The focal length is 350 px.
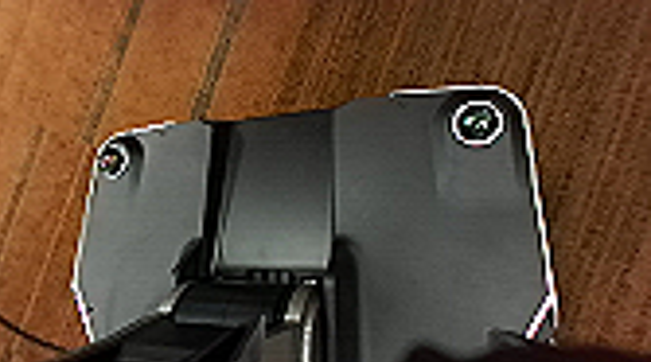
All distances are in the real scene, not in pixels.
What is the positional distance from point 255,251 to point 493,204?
0.307m

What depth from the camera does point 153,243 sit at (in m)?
0.508

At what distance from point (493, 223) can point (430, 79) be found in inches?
16.52

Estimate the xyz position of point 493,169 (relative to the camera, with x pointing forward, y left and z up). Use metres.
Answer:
(0.393, -0.186, 0.013)

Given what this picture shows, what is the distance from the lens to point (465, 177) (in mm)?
400

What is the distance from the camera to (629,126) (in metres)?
0.591

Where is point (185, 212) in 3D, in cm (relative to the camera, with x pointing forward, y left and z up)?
(50.7, 20.3, -4.5)

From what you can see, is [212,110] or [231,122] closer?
[231,122]

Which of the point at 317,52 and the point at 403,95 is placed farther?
the point at 317,52

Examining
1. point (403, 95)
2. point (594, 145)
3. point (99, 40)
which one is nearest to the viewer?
point (403, 95)

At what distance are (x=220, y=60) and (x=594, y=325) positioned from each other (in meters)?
0.903

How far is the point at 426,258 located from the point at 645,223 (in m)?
0.434

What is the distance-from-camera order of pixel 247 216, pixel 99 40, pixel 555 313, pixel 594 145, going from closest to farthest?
pixel 555 313, pixel 247 216, pixel 594 145, pixel 99 40

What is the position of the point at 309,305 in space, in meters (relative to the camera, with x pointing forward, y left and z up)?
(0.345, 0.015, -0.123)

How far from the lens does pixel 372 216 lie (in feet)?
1.376

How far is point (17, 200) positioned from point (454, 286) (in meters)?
1.171

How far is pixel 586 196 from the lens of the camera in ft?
1.953

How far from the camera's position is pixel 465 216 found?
1.293 ft

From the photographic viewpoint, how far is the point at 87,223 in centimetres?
55.0

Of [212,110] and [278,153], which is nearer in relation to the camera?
[278,153]

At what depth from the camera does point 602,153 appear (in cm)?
59.2

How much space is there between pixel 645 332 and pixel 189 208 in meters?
0.723

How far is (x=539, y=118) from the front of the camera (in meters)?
0.650
